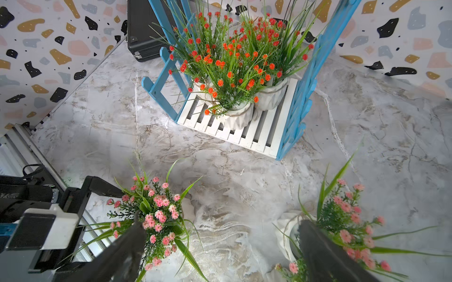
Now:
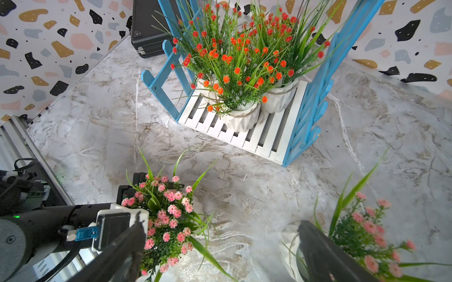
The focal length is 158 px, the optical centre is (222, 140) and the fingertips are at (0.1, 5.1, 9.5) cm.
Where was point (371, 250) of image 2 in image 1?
[350, 228]
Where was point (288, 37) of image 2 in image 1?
[276, 42]
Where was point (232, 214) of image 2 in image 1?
[231, 206]
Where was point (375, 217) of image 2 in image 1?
[352, 199]
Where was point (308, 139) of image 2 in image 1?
[296, 134]
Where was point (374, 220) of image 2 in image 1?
[352, 202]
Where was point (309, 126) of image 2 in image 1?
[297, 122]
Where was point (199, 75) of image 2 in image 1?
[196, 79]
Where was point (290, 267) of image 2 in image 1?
[285, 249]
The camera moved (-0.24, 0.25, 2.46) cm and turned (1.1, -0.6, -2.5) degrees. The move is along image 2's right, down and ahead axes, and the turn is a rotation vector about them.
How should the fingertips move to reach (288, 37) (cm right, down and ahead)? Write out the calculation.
Match in image 1: (276, 42)
Lens distortion: small
Corrected for the turn = (276, 42) rotated by (-1.1, 0.6, 2.5) degrees = (281, 48)
Shift in y = 48 − 37 = 11 px
Pixels from centre = 48 − 140 = -92 px
Depth = (focal length × move down − pixels from centre × move ahead) / shift = (158 × 0.25 − (-92) × 2.46) / 11 = (39.5 − (-226.32)) / 11 = 265.82 / 11 = 24.2 cm
Right of the camera ≈ 10.1 cm
Down from the camera ≈ -14.6 cm
Offset = (right, down, depth) − fingertips = (10.1, -14.6, 24.2) − (0.1, 5.1, 9.5) = (10.0, -19.7, 14.7) cm
Would closing now pinch that exact spot? no
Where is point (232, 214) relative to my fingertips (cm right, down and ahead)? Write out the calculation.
Match in image 1: (231, 206)
Lens distortion: small
Corrected for the turn = (231, 206) rotated by (-1.1, 0.6, 2.5) degrees = (230, 210)
Shift in y = 210 − 214 = -4 px, too small to triangulate
Depth ≈ 34.0 cm
Right of the camera ≈ 2.0 cm
Down from the camera ≈ 14.9 cm
Offset = (right, down, depth) − fingertips = (2.0, 14.9, 34.0) − (0.1, 5.1, 9.5) = (1.9, 9.8, 24.5) cm
Would closing now pinch that exact spot? no
